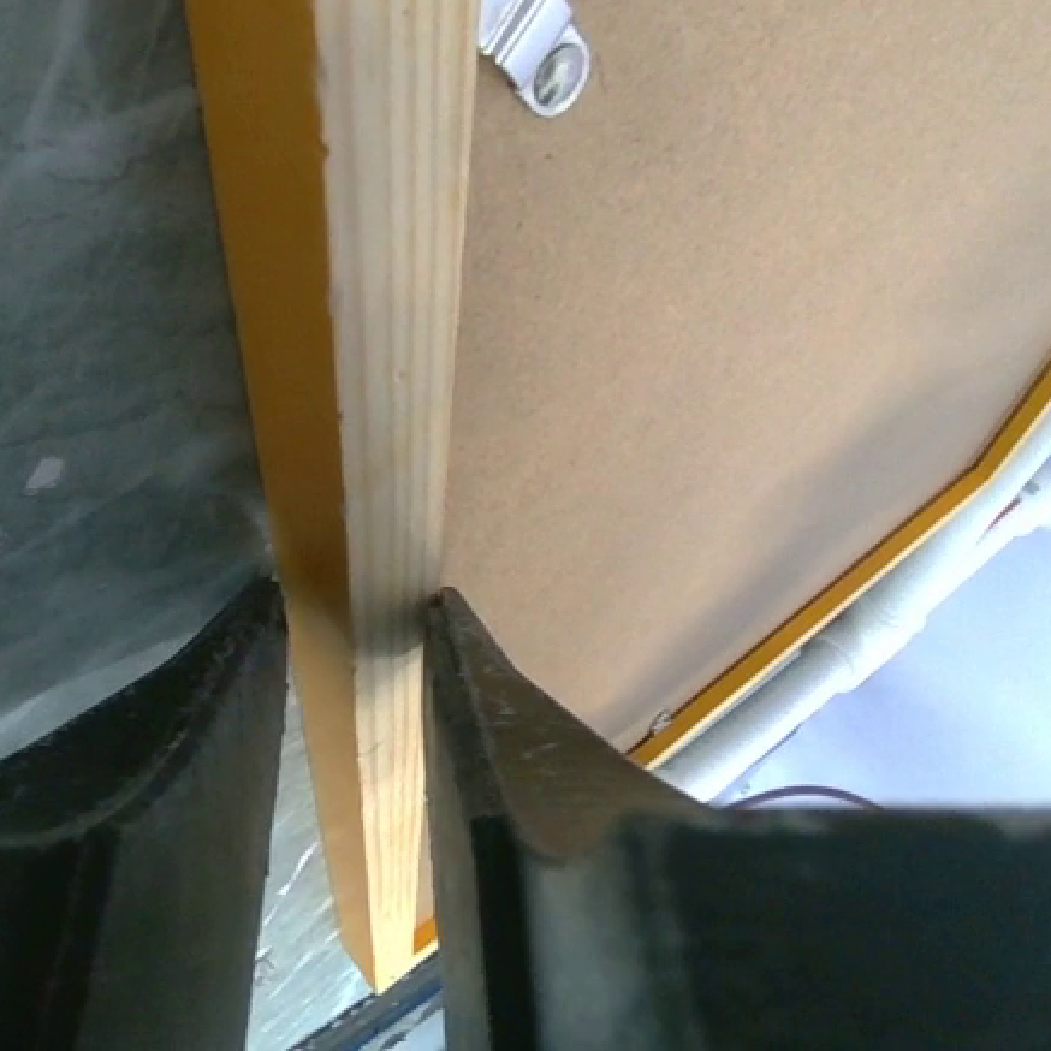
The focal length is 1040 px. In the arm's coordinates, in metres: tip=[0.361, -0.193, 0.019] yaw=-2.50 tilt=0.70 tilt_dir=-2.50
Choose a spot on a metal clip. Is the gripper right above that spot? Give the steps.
Metal clip: at (537, 46)
Going straight down, the gripper lands at: (353, 601)
Error right in the image ≈ 0.022 m
Error up in the image ≈ 0.077 m
Image right, in the arm's axes = (cos(yaw), sin(yaw)) = (cos(-2.50), sin(-2.50)) = (-0.801, -0.598)
Image up, in the arm's axes = (-sin(yaw), cos(yaw)) = (0.598, -0.801)
Move = error right × image right + error up × image up = 0.022 × (-0.801, -0.598) + 0.077 × (0.598, -0.801) = (0.028, -0.075) m
Goal = tip + move = (0.361, -0.193) + (0.028, -0.075) = (0.389, -0.268) m
Length of the move = √(0.028² + (-0.075)²) = 0.080 m
Lined up (within 0.02 m)? 0.080 ≥ 0.02, so no
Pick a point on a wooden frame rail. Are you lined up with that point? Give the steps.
Wooden frame rail: at (376, 256)
Going straight down, the gripper lands at: (353, 601)
Error right in the image ≈ -0.003 m
Error up in the image ≈ 0.070 m
Image right, in the arm's axes = (cos(yaw), sin(yaw)) = (cos(-2.50), sin(-2.50)) = (-0.801, -0.598)
Image up, in the arm's axes = (-sin(yaw), cos(yaw)) = (0.598, -0.801)
Move = error right × image right + error up × image up = -0.003 × (-0.801, -0.598) + 0.070 × (0.598, -0.801) = (0.044, -0.054) m
Goal = tip + move = (0.361, -0.193) + (0.044, -0.054) = (0.405, -0.247) m
Length of the move = √(0.044² + (-0.054)²) = 0.070 m
Lined up (within 0.02 m)? 0.070 ≥ 0.02, so no
